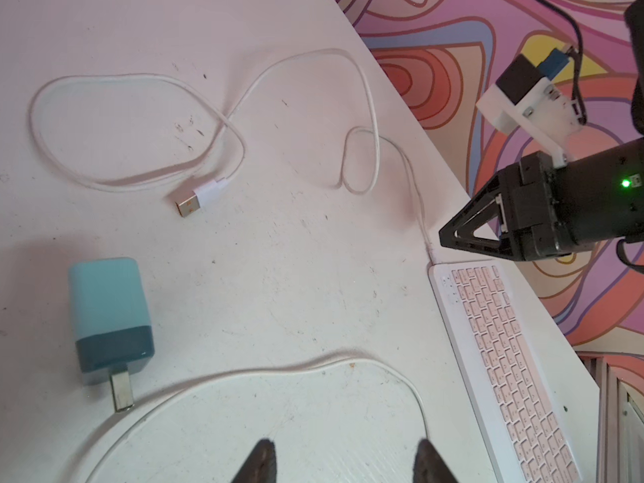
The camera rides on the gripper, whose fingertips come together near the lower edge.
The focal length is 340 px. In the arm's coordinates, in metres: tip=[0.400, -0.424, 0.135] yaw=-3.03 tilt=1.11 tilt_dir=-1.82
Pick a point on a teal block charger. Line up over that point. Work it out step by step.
Teal block charger: at (110, 317)
Spot straight below the gripper: (214, 466)
Error right in the image ≈ -0.066 m
Error up in the image ≈ 0.050 m
Image right, in the arm's axes = (cos(yaw), sin(yaw)) = (cos(-3.03), sin(-3.03)) = (-0.994, -0.111)
Image up, in the arm's axes = (-sin(yaw), cos(yaw)) = (0.111, -0.994)
Move = error right × image right + error up × image up = -0.066 × (-0.994, -0.111) + 0.050 × (0.111, -0.994) = (0.071, -0.042) m
New position = tip + move = (0.400, -0.424) + (0.071, -0.042) = (0.471, -0.466) m
Length of the move = √(0.071² + (-0.042)²) = 0.082 m
Lined up before the move (within 0.02 m)? 0.082 ≥ 0.02, so no
